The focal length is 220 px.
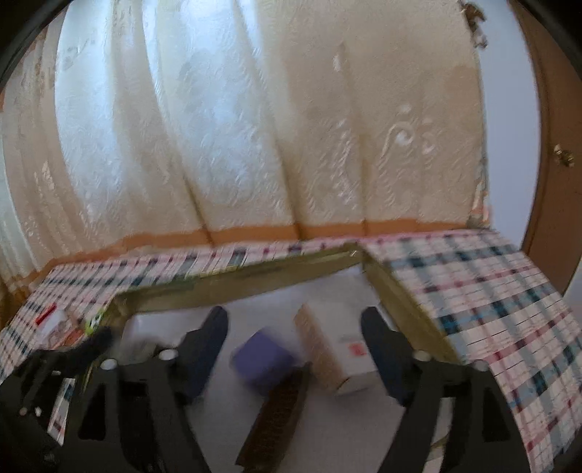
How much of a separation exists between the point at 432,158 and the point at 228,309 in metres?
0.327

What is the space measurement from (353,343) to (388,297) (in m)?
0.069

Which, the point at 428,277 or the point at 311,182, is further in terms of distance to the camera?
the point at 311,182

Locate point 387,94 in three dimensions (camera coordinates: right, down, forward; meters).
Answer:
(0.115, -0.191, 0.206)

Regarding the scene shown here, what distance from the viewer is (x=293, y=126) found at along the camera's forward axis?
256mm

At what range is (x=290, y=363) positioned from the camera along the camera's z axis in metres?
0.156

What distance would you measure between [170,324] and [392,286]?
22.8 centimetres

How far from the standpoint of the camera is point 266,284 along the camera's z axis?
0.772ft

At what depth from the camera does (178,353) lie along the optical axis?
71 millimetres

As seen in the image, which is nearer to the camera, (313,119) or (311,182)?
(313,119)

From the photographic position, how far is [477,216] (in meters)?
0.317

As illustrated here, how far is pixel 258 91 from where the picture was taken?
220 mm

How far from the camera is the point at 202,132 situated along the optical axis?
25.1cm

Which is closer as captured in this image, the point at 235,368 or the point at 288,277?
the point at 235,368

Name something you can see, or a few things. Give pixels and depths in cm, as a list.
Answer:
- brown brush (276, 415): 11.7 cm
- gold-rimmed tray (276, 271): 23.2 cm
- plaid tablecloth (473, 287): 20.6 cm
- white carton (338, 349): 14.1 cm
- purple block (264, 357): 15.5 cm

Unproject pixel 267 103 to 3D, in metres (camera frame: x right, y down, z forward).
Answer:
(-0.033, -0.185, 0.235)

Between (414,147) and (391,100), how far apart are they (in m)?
0.070

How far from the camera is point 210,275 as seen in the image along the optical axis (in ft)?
0.715
